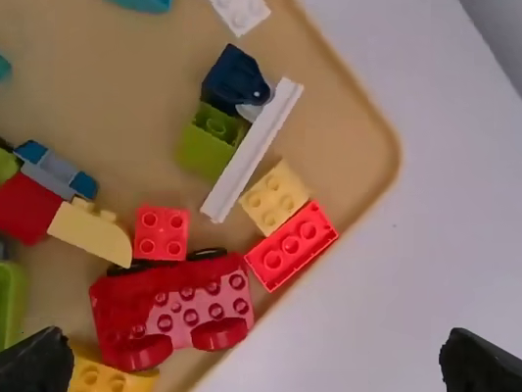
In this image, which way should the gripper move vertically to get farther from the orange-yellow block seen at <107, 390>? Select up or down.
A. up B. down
A.
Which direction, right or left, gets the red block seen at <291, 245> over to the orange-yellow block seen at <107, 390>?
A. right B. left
B.
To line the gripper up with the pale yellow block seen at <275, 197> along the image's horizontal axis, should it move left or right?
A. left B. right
B.
